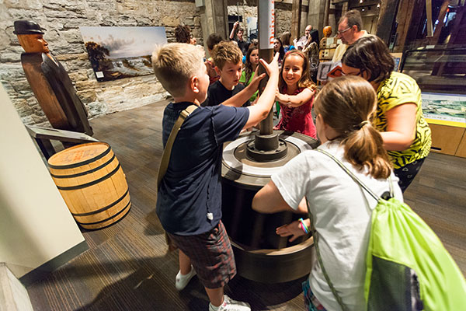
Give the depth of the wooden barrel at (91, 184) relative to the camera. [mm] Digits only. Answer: 2131
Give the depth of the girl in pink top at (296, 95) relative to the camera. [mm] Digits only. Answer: 1961
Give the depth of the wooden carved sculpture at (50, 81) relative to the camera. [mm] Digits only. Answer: 2802
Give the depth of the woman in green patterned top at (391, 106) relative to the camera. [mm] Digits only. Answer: 1350
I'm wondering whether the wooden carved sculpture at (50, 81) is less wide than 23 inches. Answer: yep
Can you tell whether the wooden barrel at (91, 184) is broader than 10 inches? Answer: yep
